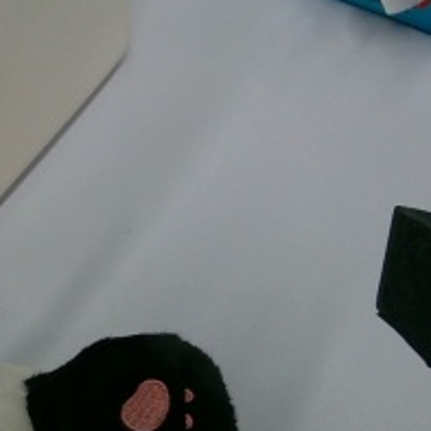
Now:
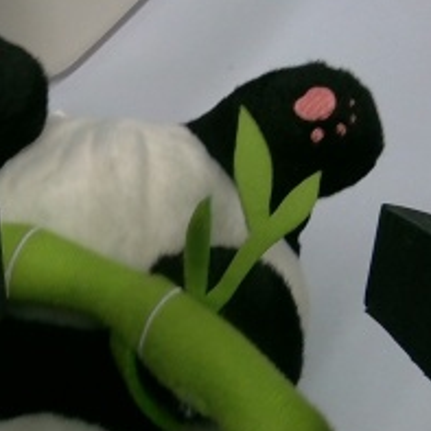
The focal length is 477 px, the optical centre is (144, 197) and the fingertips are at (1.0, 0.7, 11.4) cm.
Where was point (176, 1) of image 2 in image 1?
[76, 151]
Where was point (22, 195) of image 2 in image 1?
out of view
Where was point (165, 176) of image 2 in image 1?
out of view
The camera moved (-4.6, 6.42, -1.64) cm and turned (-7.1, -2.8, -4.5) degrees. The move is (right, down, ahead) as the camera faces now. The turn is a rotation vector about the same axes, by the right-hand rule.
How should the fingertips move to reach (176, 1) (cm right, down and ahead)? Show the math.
Same point in image 1: (76, 151)
Lens distortion: small
With the camera's turn undone = (76, 151) rotated by (7.1, 2.8, 4.5) degrees = (105, 86)
Shift in y = 86 − 1 = 85 px
Pixels from centre = 86 − 197 = -111 px
Depth = (focal length × move down − pixels from centre × move ahead) ÷ shift = (477 × 6.42 − (-111) × (-1.64)) ÷ 85 = (3062.34 − 182.04) ÷ 85 = 2880.3 ÷ 85 = 33.9 cm
Right of the camera ≈ 2.3 cm
Down from the camera ≈ -14.1 cm
Offset = (right, down, depth) − fingertips = (2.3, -14.1, 33.9) − (1.0, 0.7, 11.4) = (1.3, -14.8, 22.5) cm
If I closed now, would that point be between the fingertips? no
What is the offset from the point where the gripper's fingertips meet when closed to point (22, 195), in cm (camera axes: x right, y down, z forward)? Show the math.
Same point in image 1: out of view, so can't triangulate
Depth ≈ 13.6 cm
Right of the camera = (x − centre x) × depth ÷ focal length = (22 − 144) × 13.6 ÷ 477 = -3.5 cm
Down from the camera = (y − centre y) × depth ÷ focal length = (195 − 197) × 13.6 ÷ 477 = -0.1 cm
Offset = (right, down, depth) − fingertips = (-3.5, -0.1, 13.6) − (1.0, 0.7, 11.4) = (-4.5, -0.8, 2.2) cm
If I closed now, would that point be between the fingertips? no
